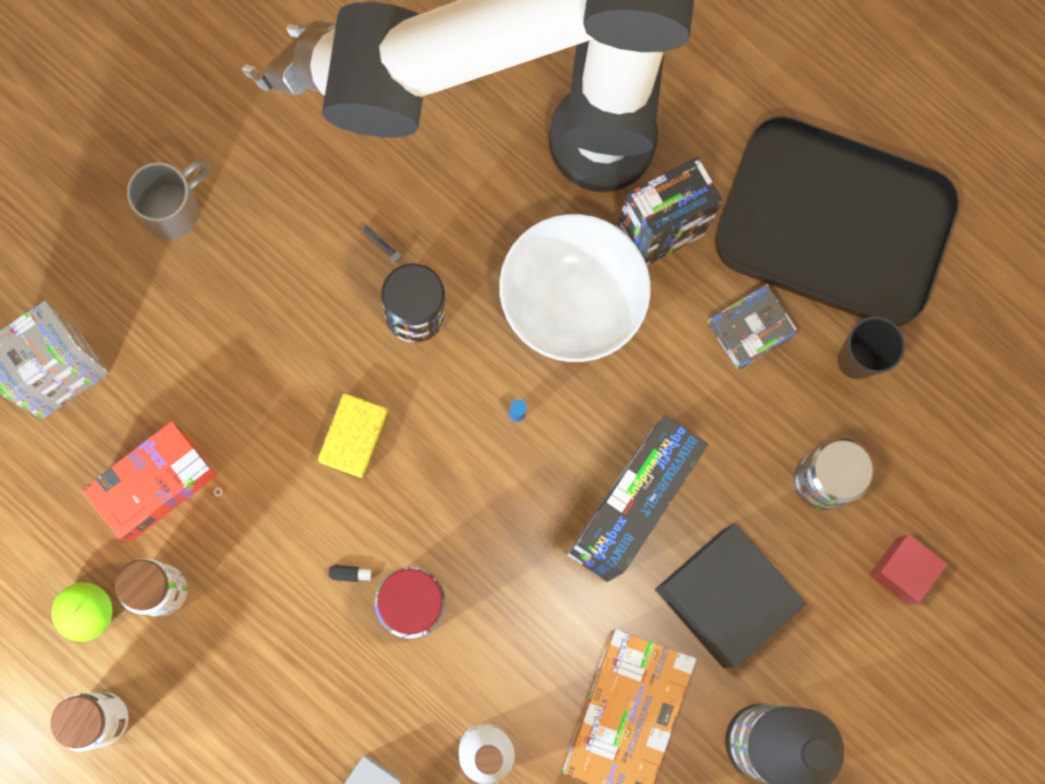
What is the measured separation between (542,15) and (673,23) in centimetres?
13.5

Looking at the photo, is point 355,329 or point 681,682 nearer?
point 681,682

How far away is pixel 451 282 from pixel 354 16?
0.422 metres

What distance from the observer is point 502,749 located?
5.813 feet

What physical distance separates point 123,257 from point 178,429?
24.6 centimetres

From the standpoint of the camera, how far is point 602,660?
193.3 cm

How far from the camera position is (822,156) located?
207.1cm

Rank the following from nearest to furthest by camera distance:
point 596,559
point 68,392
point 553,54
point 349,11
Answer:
1. point 349,11
2. point 596,559
3. point 68,392
4. point 553,54

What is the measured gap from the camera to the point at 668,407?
2.014 m

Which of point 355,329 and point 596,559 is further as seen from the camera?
point 355,329

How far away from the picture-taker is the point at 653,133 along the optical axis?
1887mm

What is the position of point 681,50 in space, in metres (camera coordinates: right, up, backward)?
(0.201, 0.430, -2.090)

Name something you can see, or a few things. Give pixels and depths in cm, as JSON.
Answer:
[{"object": "jar", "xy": [151, 587], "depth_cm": 182.2}, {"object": "can", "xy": [414, 302], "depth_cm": 191.1}]

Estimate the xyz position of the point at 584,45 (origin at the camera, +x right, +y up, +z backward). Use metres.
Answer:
(0.071, 0.393, -1.881)

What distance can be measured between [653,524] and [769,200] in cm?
49.9

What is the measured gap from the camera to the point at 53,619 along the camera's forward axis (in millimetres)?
1900

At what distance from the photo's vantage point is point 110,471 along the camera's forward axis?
75.04 inches

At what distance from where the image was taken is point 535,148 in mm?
2062
